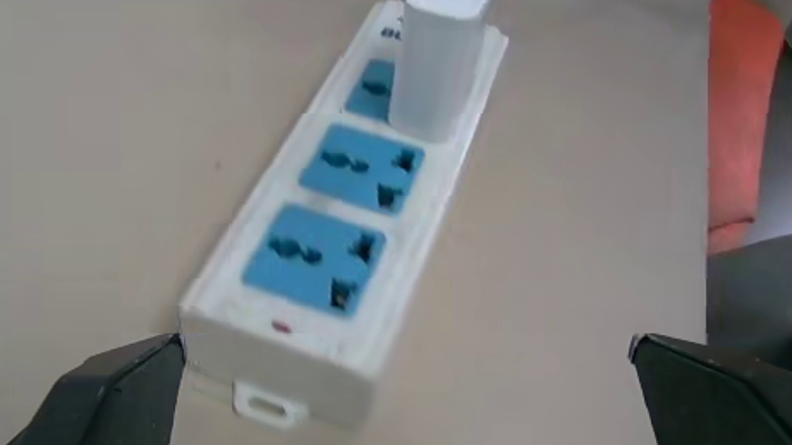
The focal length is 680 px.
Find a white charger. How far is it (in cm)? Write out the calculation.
Position in the image: (442, 47)
Opposite edges: (402, 37), (477, 54)
Size in the image = sqrt((477 - 402)^2 + (54 - 37)^2) = 77 px
Actual size: about 2.4 cm
Depth = focal length * actual size / size in the image = 680 * 2.4 / 77 = 21.2 cm
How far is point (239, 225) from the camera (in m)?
0.20
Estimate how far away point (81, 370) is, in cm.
8.2
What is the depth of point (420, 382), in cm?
21.1
